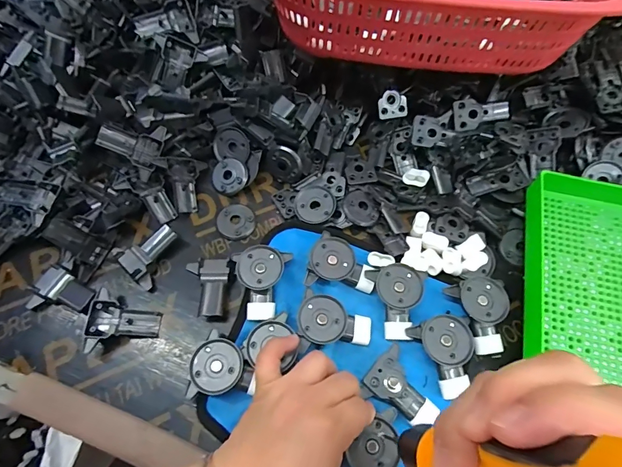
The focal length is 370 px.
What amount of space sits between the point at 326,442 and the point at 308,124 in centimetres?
30.5

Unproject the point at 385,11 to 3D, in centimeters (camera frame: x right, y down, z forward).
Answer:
(7.2, -21.4, 36.1)

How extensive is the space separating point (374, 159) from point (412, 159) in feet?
0.144

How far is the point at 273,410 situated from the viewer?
0.819 feet

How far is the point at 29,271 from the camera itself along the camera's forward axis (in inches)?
14.38

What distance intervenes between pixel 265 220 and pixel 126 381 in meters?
0.196

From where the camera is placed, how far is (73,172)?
1.311 feet

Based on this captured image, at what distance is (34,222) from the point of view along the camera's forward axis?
36.1 centimetres

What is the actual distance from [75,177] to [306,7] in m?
0.296

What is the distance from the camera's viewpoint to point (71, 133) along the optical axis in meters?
0.402

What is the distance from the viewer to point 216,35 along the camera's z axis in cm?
41.7

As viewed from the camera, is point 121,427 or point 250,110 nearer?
point 121,427

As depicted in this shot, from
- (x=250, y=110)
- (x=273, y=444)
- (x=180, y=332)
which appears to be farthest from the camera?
(x=250, y=110)

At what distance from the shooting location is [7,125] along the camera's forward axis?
0.392 m

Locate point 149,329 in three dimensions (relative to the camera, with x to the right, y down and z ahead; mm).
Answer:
(-147, 87, 342)

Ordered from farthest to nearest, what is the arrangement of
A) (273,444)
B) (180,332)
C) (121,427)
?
(180,332)
(121,427)
(273,444)

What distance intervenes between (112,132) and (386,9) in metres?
0.296

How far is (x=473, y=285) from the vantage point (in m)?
0.345

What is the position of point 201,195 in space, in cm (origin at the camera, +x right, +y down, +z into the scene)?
(-11.9, -4.1, 40.8)

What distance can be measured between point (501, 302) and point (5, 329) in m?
0.449

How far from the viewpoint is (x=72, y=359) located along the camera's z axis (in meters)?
0.331

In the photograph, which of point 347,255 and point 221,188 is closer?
point 347,255

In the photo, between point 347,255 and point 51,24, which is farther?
point 51,24
